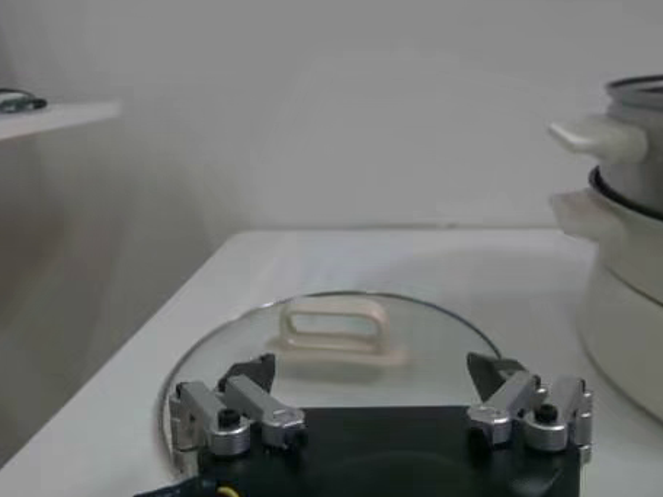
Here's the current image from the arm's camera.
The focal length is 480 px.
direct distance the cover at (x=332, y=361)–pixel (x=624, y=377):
9 inches
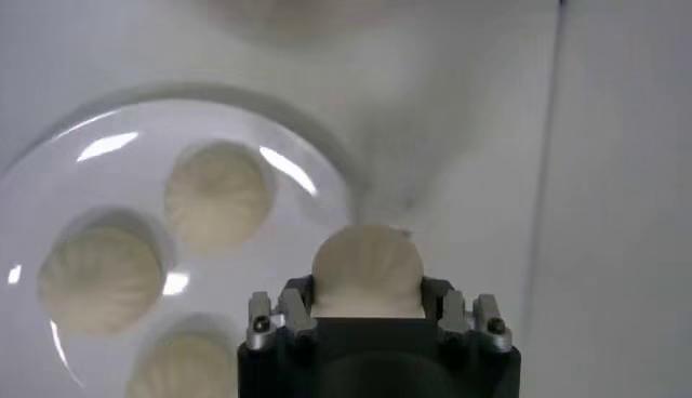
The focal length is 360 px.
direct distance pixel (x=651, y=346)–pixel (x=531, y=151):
11 inches
